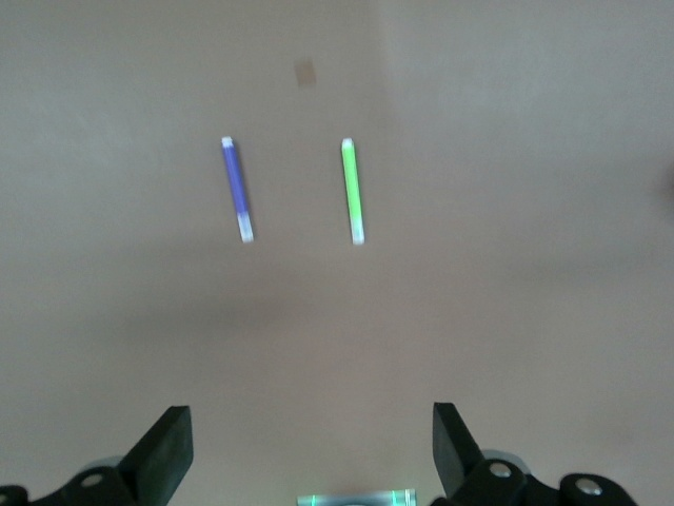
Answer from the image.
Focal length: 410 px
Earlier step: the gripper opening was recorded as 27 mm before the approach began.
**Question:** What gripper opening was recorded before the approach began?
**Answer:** 27 mm

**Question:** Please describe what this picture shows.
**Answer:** Two pens, one blue-purple and one green, lie on a plain greyish-beige surface, with black gripper fingers visible at the lower corners and part of a shiny pale teal object at the bottom edge.

**Question:** From this vantage point, how far off is the purple pen at 238,189? I need it in millimeters. Use a full sentence.
**Answer:** The depth of the purple pen at 238,189 is 541 millimetres.

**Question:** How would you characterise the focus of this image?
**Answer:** Slightly soft and grainy

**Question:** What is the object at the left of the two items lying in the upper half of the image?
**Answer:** It is a blue-purple marker pen with white ends.

